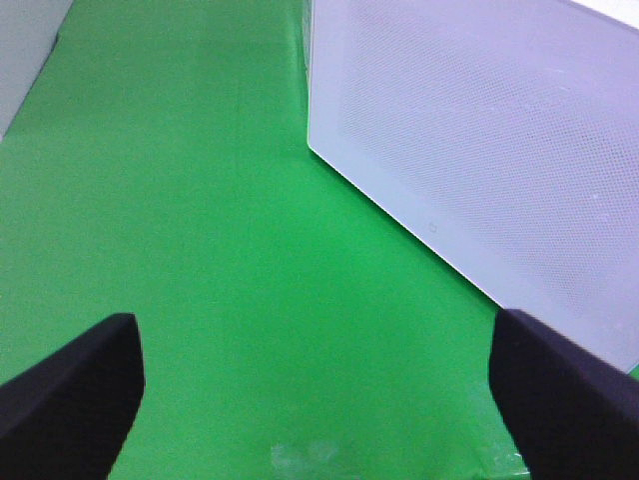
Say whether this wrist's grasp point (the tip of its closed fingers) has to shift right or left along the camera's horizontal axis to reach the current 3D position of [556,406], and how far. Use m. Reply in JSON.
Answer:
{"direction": "right", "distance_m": 0.045}

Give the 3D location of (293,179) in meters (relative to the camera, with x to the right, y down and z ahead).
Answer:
(-0.026, -0.040, 0.514)

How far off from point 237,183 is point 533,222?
0.287 metres

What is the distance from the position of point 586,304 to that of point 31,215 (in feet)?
1.572

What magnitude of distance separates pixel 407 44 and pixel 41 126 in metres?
0.424

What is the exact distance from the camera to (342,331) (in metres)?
0.404

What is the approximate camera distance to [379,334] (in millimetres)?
403

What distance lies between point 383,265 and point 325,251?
0.054 metres

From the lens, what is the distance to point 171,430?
1.149 feet

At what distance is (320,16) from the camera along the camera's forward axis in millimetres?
411

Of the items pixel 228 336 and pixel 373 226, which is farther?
pixel 373 226

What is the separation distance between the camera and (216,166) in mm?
523

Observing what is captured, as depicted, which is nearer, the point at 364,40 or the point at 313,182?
the point at 364,40

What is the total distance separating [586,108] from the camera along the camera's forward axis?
0.906 ft

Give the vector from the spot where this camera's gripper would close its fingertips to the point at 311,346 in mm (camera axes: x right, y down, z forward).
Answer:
(-5, 71, 274)

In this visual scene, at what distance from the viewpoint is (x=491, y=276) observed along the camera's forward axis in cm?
40.7

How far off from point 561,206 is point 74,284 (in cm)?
38.5

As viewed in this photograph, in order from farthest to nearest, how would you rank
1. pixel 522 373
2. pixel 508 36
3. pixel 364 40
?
1. pixel 364 40
2. pixel 508 36
3. pixel 522 373

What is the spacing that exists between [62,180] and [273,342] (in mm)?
283

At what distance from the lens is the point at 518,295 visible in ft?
1.284

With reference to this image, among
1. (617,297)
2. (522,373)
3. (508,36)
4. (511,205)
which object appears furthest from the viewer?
(511,205)

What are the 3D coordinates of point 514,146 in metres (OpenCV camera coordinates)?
(0.129, -0.047, 0.326)

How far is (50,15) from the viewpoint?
0.657 meters

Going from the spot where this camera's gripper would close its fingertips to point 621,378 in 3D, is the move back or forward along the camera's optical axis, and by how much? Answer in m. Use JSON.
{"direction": "back", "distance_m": 0.034}

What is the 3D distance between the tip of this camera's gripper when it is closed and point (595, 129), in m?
0.235

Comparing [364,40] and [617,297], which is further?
[364,40]

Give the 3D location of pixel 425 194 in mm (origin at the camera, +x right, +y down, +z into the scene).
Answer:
(92, -20, 420)
